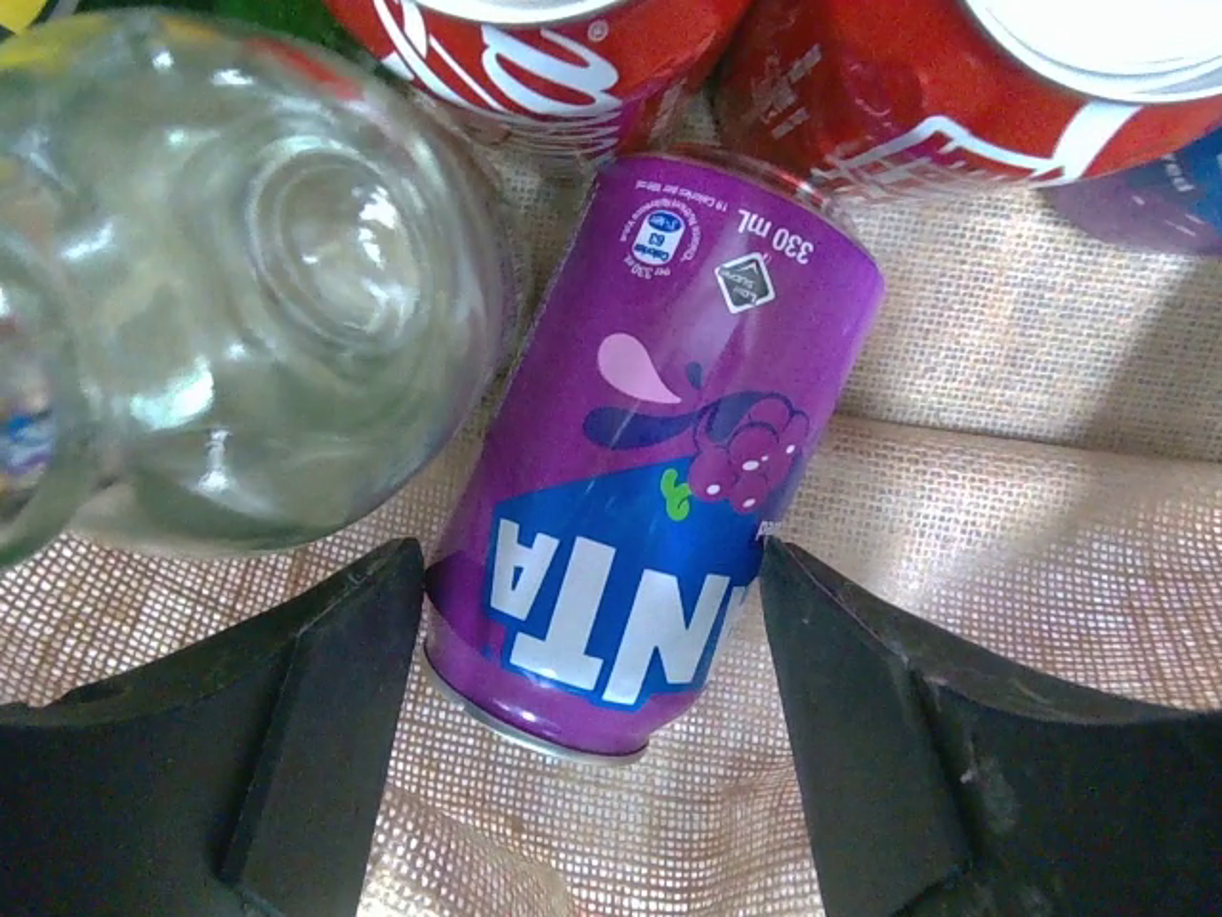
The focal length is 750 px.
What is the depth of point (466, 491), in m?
0.151
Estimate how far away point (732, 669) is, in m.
0.200
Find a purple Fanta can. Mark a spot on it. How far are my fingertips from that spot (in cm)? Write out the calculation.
Where the fingertips would meet: pixel (589, 557), depth ≈ 14.9 cm
Purple Fanta can: pixel (652, 440), depth ≈ 12.9 cm
Ahead = object depth − fingertip depth = 12.9 − 14.9 = -2.0 cm
Right of the fingertips ≈ 1.1 cm
Down from the fingertips ≈ -2.2 cm
Total distance = √(ahead² + right² + down²) = √((-2.0)² + 1.1² + (-2.2)²) = 3.2 cm
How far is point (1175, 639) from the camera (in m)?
0.195
